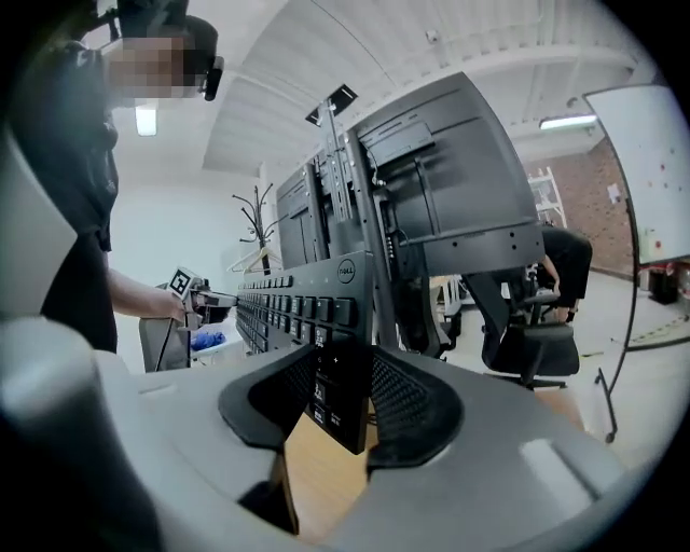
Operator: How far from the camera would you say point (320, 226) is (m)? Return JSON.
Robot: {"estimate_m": 0.560}
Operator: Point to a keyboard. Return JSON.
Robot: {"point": [307, 314]}
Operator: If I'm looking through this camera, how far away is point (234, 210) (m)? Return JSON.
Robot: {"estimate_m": 1.907}
